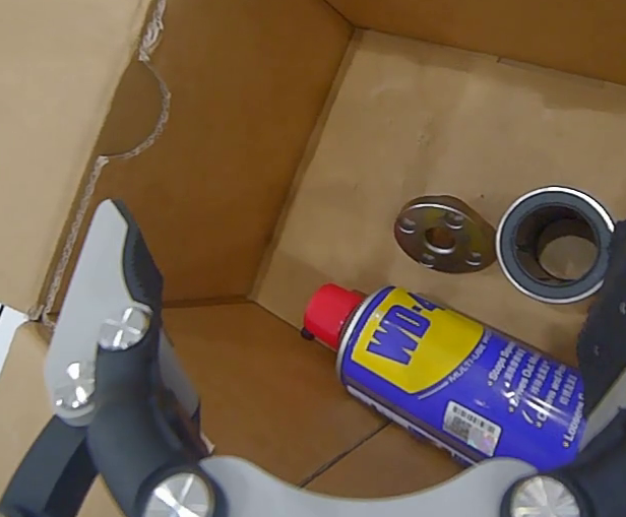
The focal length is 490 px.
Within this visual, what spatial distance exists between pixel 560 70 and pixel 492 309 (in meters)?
0.150

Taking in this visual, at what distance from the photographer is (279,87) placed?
30.7cm

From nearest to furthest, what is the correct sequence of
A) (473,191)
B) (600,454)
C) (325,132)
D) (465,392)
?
(600,454)
(465,392)
(473,191)
(325,132)

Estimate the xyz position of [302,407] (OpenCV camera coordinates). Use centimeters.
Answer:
(-0.5, 7.5, 26.1)

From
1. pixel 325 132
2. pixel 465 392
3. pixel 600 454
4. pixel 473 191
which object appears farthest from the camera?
pixel 325 132

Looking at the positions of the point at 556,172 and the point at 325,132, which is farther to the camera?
the point at 325,132

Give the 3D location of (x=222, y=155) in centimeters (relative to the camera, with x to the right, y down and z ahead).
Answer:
(-5.6, -6.1, 29.7)

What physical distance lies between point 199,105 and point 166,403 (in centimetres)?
21.4

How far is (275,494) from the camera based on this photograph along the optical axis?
0.068m

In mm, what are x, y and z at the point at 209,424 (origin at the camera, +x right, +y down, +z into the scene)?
(-43, 69, 222)

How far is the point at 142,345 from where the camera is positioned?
9.1 cm

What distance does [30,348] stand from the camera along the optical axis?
0.252 metres

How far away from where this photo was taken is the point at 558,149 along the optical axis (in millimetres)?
261

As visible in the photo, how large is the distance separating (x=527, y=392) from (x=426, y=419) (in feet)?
0.166

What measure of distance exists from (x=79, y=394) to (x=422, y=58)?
0.291 meters

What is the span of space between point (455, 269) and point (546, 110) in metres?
0.112

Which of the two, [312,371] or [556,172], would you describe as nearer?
[556,172]

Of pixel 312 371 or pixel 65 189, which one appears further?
pixel 312 371

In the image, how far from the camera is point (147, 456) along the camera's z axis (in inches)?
3.03

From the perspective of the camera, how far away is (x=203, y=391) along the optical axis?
24.5 centimetres

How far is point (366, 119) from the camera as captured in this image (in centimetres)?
33.1

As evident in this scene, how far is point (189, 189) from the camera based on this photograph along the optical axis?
0.951ft

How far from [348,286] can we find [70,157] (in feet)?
0.597
